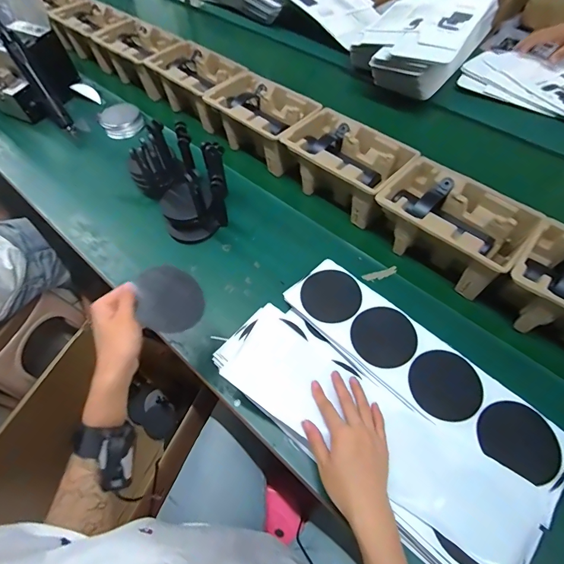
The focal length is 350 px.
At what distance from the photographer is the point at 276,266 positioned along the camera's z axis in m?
0.637

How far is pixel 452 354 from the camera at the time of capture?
1.616 feet

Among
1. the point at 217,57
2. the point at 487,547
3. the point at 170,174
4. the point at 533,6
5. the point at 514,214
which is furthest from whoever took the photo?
the point at 533,6

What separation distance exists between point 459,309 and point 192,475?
1.819ft

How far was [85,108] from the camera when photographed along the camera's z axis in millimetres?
928

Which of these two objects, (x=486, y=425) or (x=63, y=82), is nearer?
(x=486, y=425)

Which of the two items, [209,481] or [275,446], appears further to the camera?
[209,481]

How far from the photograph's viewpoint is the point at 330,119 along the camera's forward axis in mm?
716

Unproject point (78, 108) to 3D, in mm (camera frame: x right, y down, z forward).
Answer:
(-531, -452, 927)

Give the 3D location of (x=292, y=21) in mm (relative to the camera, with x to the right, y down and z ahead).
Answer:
(35, -829, 1127)

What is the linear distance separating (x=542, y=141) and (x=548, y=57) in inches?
12.00

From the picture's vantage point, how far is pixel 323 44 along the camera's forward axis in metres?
1.100

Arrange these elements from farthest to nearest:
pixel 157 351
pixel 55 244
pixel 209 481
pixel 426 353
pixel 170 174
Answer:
pixel 157 351, pixel 55 244, pixel 170 174, pixel 209 481, pixel 426 353

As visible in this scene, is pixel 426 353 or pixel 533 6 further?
pixel 533 6

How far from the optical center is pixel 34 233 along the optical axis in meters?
0.973

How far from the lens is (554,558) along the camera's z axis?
46.9cm

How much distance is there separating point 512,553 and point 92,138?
41.83 inches

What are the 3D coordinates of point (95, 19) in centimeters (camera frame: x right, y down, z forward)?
(-53.9, -75.9, 102.8)

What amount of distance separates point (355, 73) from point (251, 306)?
0.807m

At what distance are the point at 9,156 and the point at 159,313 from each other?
2.378ft

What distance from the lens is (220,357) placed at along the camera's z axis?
20.78 inches

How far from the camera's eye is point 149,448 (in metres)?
1.144

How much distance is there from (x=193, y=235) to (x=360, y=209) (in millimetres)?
317
